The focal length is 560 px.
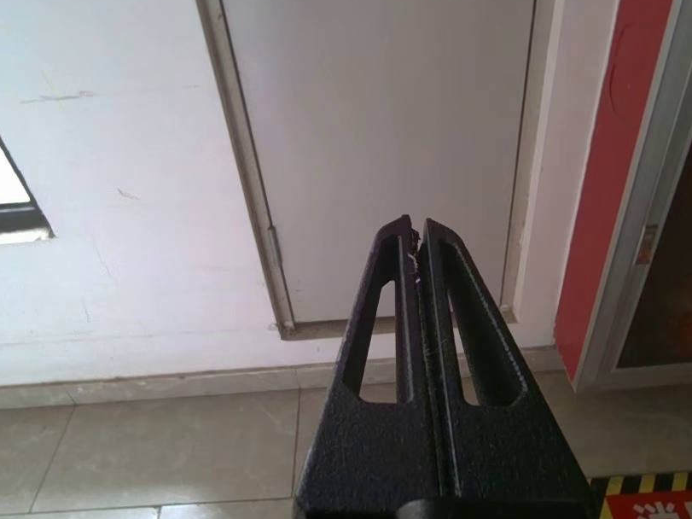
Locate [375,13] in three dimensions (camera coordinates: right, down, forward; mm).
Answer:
(50, -405, 906)

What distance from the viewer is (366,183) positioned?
1.121m

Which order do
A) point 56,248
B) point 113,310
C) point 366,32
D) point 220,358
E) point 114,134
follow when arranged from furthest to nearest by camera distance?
point 220,358 → point 113,310 → point 56,248 → point 114,134 → point 366,32

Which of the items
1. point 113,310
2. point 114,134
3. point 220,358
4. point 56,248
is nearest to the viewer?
point 114,134

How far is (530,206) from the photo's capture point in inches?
44.01

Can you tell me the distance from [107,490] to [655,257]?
129.0 centimetres

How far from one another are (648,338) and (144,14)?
3.640 feet

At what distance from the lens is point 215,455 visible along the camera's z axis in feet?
4.444

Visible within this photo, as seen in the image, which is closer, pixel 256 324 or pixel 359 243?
pixel 359 243

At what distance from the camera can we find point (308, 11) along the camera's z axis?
907mm

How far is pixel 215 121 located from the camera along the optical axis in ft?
3.302

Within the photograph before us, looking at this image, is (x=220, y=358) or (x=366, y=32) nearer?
(x=366, y=32)

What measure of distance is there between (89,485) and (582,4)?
1447 mm

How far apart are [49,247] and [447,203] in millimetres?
854

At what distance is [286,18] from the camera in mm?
916

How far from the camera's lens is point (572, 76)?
3.048 ft

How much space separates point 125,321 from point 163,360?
0.159 m

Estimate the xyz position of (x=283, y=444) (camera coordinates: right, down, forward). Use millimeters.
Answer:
(-151, 450, 1357)

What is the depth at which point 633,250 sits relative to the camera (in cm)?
93.9

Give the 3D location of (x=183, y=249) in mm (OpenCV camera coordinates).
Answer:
(-347, -22, 1204)

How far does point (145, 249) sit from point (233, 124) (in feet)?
1.198

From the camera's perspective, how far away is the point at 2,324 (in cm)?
136.7
